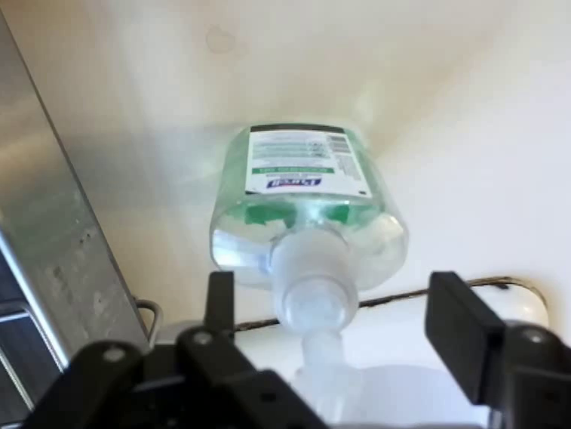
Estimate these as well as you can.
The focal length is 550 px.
[request] Which is more close to camera, the sink at (515, 304) or the bottle at (307, 160)?
[a] the bottle
[b] the sink
[reply] a
[request] Next, the distance between the bottle at (307, 160) and the sink at (515, 304).
[a] 17.6cm
[b] 31.0cm
[c] 10.0cm
[d] 54.5cm
[reply] a
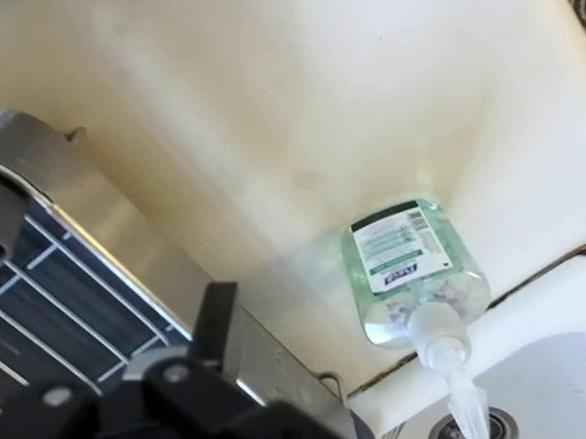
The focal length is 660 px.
[request] Which is more close to camera, the point at (372, 320) or the point at (65, 196)?
[a] the point at (372, 320)
[b] the point at (65, 196)
[reply] b
[request] Next, the distance between the point at (322, 184) and the point at (65, 196).
[a] 11.0cm
[b] 18.1cm
[reply] b
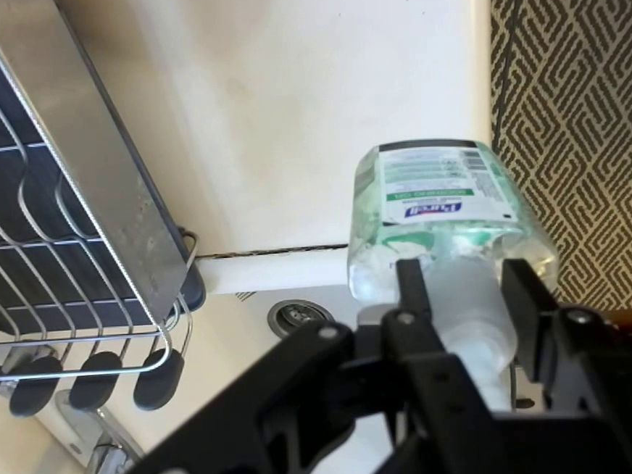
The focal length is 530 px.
[request] Which is more close to camera, the patterned rug at (625, 127) or the label at (443, 169)?
[a] the patterned rug
[b] the label
[reply] b
[request] Next, the distance between the label at (443, 169) and the point at (101, 371).
[a] 79.5cm
[b] 38.6cm
[reply] b
